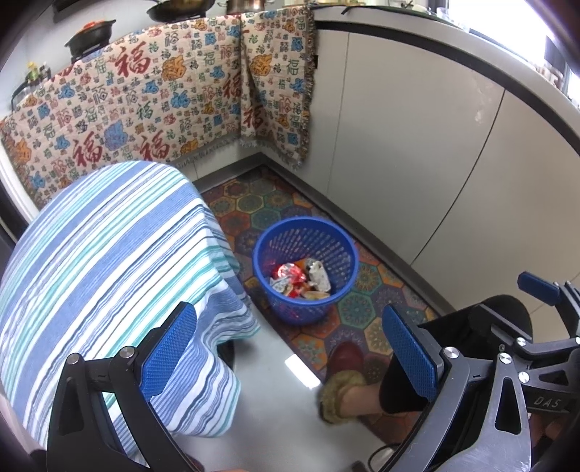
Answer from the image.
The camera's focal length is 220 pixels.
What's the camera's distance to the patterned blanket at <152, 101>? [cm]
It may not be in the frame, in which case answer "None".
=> Around 55.8 cm.
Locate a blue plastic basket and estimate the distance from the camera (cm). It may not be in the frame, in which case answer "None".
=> <336, 254>, 59.0 cm
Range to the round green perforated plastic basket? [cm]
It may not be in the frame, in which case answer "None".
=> None
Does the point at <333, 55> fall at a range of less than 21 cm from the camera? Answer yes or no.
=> No.
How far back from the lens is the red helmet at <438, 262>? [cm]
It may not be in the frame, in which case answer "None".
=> None
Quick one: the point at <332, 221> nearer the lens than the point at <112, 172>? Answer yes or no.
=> No.
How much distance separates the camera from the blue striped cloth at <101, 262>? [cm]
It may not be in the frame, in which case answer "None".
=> Around 26.1 cm.
